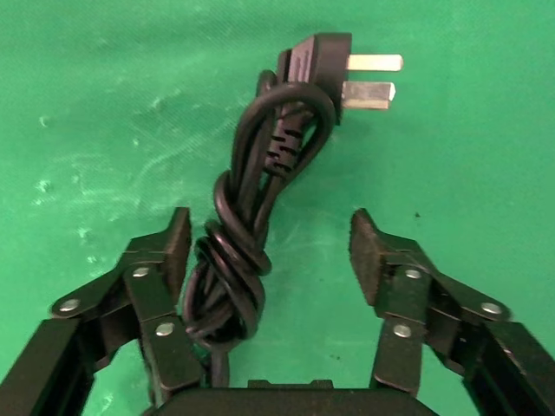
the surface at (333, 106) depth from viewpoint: 14.2 cm
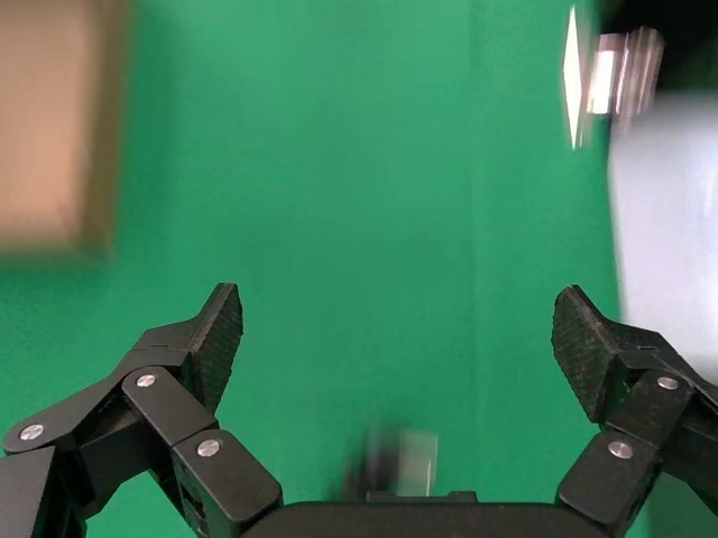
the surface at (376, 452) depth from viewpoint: 32.5 cm
